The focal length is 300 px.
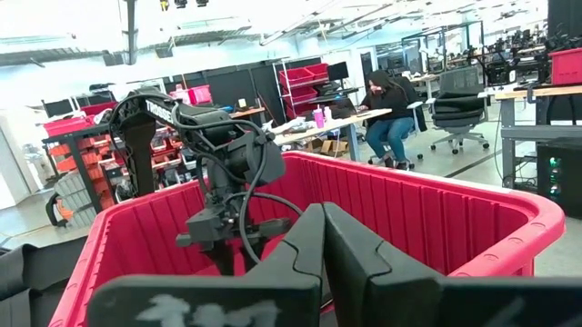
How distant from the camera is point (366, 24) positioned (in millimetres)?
5350

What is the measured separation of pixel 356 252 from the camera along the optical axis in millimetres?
68

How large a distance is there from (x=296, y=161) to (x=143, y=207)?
339 mm

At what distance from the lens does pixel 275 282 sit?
0.035 metres

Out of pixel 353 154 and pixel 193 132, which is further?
pixel 353 154

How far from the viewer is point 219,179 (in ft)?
1.473

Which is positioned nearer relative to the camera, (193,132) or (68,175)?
(193,132)

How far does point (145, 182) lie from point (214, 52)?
476.7 cm

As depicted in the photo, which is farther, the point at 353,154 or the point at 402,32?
the point at 402,32

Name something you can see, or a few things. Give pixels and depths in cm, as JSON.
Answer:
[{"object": "empty office chair", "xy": [455, 113], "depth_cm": 345.5}, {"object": "seated person", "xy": [386, 113], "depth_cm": 318.9}]

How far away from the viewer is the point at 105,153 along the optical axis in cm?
225.5

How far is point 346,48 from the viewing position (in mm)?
5389

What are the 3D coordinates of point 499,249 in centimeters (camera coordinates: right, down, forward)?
(15.7, 6.4, 22.2)

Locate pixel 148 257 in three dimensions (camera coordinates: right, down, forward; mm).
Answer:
(-297, 191, 607)

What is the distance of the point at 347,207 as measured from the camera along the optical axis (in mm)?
554

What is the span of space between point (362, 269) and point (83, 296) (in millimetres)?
342

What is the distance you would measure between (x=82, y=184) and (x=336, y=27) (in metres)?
4.696

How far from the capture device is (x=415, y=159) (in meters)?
3.699
